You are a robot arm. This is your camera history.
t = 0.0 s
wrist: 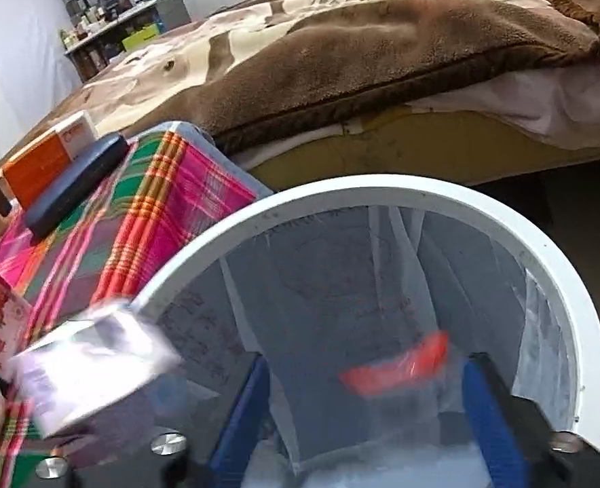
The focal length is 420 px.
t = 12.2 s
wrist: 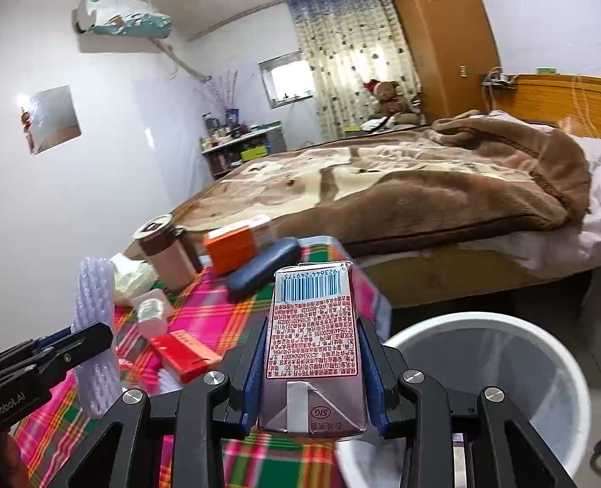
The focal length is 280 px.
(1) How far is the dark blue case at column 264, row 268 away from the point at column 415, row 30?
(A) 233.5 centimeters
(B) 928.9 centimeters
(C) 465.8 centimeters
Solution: (A)
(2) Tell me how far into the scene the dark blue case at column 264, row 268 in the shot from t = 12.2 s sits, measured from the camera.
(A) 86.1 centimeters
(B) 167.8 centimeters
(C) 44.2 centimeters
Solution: (C)
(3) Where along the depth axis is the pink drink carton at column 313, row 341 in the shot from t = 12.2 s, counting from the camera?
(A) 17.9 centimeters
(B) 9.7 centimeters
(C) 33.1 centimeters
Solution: (B)
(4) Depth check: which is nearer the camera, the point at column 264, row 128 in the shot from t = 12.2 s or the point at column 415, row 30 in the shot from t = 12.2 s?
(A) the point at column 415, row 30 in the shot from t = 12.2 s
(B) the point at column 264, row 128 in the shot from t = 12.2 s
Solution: (A)
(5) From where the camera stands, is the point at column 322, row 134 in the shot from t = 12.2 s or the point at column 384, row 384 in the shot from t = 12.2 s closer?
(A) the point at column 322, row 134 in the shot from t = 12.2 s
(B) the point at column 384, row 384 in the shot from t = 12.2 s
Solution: (B)
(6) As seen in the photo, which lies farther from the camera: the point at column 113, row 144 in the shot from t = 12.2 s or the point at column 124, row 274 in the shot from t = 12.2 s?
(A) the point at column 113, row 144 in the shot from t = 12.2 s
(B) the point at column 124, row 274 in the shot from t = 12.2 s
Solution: (A)
